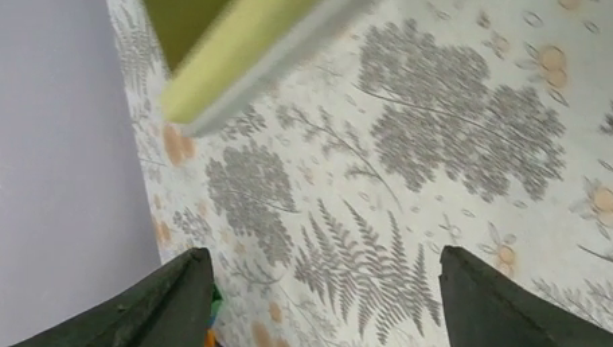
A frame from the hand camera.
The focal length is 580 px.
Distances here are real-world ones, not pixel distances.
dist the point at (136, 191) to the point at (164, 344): 729 mm
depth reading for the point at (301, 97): 385 mm
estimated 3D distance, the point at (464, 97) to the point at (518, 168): 42 mm
